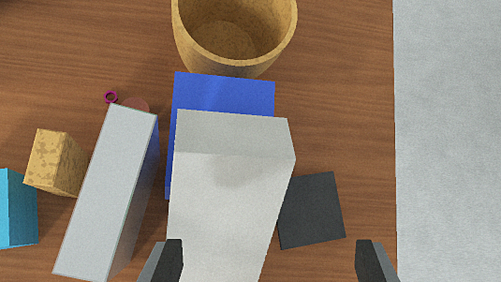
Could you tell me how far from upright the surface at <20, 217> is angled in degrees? about 0°
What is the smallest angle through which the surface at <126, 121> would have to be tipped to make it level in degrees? about 0°
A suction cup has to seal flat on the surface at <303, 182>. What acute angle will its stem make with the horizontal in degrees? about 90°
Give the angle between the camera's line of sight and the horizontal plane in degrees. about 75°
